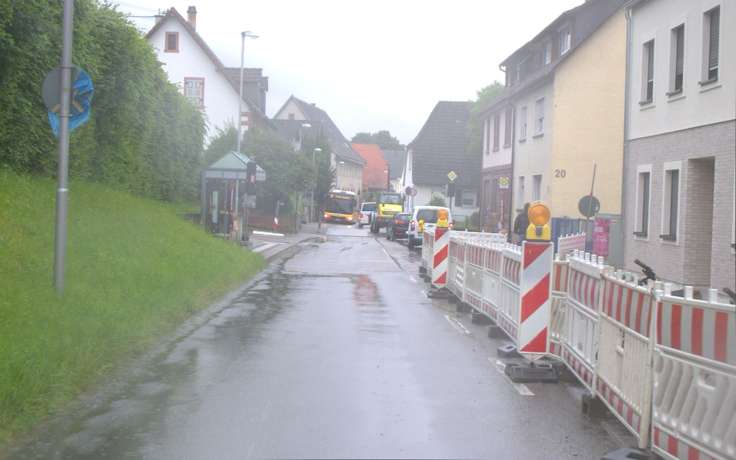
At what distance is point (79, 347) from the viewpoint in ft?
36.8

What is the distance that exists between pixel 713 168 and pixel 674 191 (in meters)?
1.99

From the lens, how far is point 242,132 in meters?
68.6

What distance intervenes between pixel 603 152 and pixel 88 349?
37.2 m

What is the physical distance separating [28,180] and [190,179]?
2587 centimetres

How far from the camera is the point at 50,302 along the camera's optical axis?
44.1ft

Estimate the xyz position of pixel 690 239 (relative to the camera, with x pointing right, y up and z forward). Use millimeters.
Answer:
(6293, -269, 25401)

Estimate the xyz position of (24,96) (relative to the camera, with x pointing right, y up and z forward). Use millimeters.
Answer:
(-6070, 2272, 23390)

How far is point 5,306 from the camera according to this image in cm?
1232

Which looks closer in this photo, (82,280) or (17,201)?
(82,280)

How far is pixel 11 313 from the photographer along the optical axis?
11988 millimetres

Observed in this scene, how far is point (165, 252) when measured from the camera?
79.3ft

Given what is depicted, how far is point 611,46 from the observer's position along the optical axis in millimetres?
46648

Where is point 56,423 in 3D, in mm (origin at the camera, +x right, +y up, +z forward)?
(-2230, -1420, 9474)

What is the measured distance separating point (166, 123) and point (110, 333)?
1035 inches

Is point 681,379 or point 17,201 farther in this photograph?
point 17,201

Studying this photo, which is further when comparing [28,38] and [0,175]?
[28,38]

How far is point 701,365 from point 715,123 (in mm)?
17825

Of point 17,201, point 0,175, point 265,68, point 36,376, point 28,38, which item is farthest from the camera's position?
point 265,68

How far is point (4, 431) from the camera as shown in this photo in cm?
860

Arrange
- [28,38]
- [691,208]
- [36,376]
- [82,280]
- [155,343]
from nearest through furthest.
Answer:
[36,376] < [155,343] < [82,280] < [28,38] < [691,208]

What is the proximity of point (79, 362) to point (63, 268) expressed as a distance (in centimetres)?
549

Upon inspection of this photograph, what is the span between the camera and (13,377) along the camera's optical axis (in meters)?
9.34
